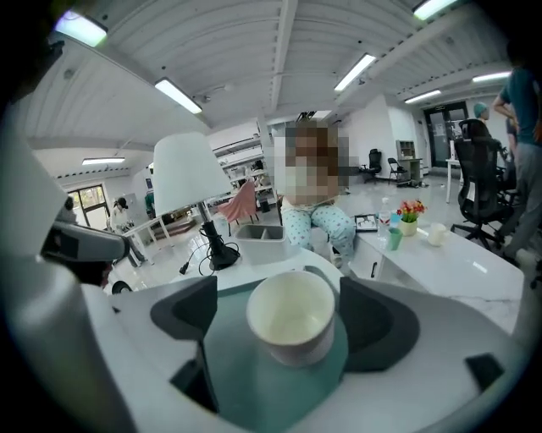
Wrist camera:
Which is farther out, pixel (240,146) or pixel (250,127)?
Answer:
pixel (250,127)
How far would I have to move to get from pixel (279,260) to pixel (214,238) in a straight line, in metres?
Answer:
0.19
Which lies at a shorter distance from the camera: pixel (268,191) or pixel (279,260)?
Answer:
pixel (279,260)
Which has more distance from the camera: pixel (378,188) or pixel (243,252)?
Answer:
pixel (378,188)
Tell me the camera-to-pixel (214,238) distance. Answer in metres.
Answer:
0.34
